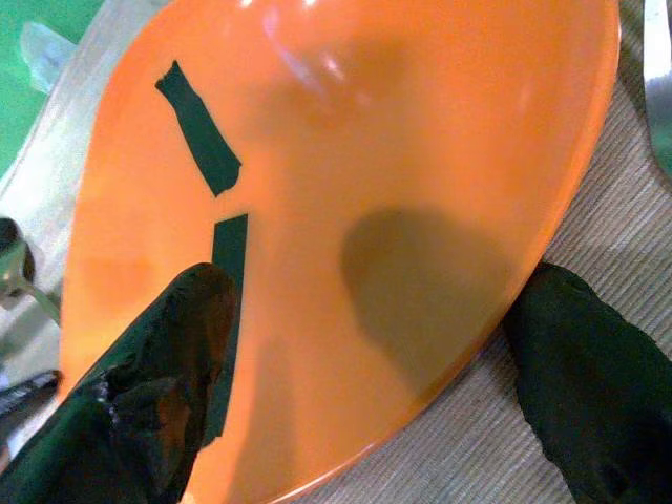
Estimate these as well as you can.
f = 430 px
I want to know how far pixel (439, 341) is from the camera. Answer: Roughly 8.3 cm.
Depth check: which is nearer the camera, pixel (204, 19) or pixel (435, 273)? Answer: Pixel (435, 273).
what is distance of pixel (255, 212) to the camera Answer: Roughly 14.7 cm.
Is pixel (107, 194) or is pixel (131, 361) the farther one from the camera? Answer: Pixel (107, 194).
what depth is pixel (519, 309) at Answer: Roughly 7.9 cm.
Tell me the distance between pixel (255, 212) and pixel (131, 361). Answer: Roughly 9.0 cm.
